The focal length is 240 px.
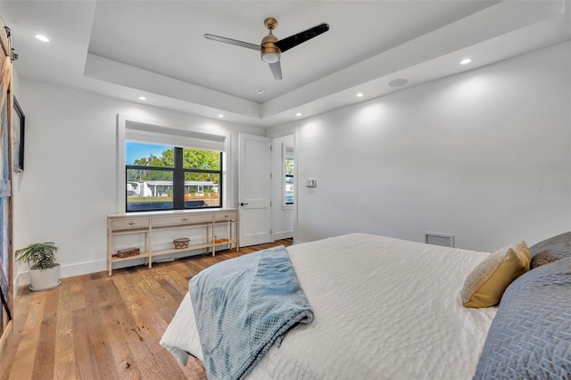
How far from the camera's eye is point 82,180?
3.28 metres

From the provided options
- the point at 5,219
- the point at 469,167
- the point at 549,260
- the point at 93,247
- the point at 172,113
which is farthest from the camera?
the point at 172,113

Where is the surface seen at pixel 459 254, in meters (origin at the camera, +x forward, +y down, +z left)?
(1.74, 0.47, -1.26)

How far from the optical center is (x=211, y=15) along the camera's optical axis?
88.0 inches

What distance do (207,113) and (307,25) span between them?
2.46m

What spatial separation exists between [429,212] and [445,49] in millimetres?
1794

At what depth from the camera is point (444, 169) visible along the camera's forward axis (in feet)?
9.46

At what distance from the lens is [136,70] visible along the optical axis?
322cm

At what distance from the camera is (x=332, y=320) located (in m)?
0.93

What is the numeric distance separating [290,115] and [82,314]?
3859mm

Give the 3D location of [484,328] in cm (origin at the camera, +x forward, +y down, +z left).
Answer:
(88, 50, -72)

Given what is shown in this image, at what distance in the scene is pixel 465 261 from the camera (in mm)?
1609

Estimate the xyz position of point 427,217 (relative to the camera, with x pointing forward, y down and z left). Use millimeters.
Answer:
(3012, 340, -1776)

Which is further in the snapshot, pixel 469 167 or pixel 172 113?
pixel 172 113

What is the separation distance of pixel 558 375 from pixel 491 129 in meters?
2.86

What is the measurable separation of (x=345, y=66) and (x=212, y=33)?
1.73 metres

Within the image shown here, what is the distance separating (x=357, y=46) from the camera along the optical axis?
2.78 m

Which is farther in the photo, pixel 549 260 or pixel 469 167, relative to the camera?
pixel 469 167

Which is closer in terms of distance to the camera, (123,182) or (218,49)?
(218,49)

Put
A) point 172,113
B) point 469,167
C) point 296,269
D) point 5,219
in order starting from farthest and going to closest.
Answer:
point 172,113
point 469,167
point 5,219
point 296,269

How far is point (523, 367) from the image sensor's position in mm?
513

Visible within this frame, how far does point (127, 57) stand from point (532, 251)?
418 cm

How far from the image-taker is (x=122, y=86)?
3148 millimetres
